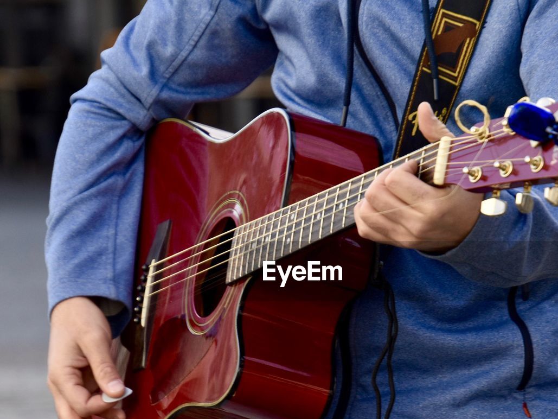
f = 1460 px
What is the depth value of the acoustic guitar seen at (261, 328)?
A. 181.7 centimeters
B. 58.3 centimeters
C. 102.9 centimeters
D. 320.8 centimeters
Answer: A.
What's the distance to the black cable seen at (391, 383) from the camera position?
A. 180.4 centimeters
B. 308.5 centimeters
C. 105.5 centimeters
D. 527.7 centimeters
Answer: A.
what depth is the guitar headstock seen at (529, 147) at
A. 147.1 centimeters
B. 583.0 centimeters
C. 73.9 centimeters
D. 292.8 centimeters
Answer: A.
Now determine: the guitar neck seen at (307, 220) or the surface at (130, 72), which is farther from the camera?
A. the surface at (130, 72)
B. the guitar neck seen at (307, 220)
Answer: A.
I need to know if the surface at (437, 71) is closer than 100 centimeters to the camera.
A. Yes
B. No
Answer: B.
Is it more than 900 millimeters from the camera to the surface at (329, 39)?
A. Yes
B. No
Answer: A.
